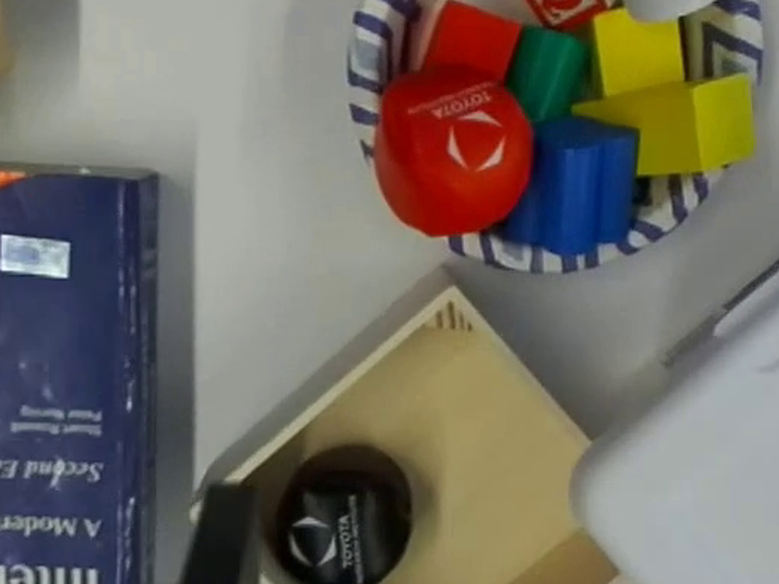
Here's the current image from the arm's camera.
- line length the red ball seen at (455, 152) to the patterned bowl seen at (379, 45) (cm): 6
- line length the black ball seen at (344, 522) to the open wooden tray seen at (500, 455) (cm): 9
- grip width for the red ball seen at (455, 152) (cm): 5
